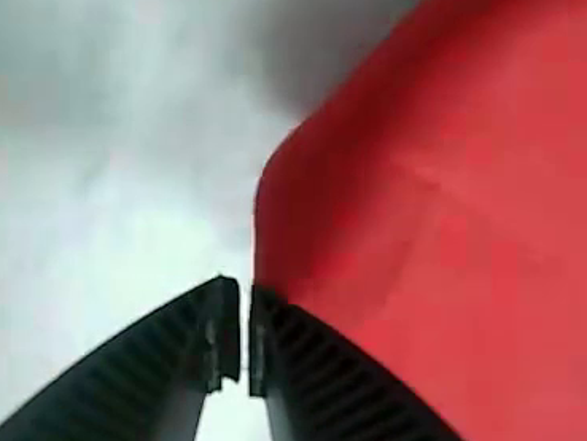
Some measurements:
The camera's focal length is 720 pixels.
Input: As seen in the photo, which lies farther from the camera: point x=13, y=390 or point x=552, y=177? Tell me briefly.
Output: Point x=13, y=390 is the farther one.
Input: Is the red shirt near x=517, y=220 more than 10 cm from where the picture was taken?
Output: Yes
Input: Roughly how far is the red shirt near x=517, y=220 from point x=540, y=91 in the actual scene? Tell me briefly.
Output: approx 3.2 cm
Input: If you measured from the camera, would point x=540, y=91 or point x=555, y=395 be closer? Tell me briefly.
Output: The closer one is point x=540, y=91.
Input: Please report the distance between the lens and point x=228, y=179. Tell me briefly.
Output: Roughly 17.3 cm from the viewpoint.
